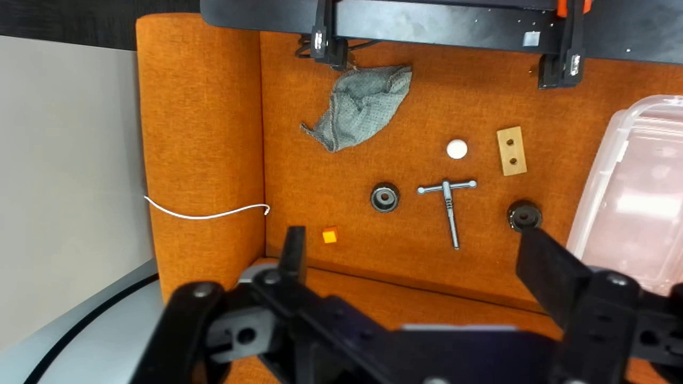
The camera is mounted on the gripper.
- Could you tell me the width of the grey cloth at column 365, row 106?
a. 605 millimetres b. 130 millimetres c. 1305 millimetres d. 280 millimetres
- b.
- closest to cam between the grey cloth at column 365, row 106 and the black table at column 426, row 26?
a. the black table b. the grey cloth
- a.
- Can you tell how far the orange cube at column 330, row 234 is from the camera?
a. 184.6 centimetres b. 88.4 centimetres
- b.
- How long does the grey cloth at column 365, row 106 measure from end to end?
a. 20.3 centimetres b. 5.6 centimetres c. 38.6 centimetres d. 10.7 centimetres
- a.
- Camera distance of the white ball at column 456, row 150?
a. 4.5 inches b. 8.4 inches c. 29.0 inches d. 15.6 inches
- c.
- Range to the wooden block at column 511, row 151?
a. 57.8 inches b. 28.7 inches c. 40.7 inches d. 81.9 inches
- b.
